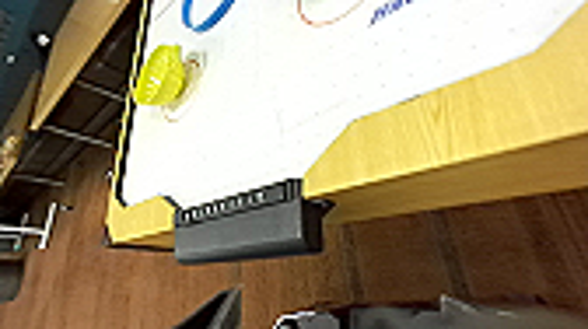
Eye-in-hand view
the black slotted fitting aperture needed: 6.9 cm
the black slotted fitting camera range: 34.2 cm
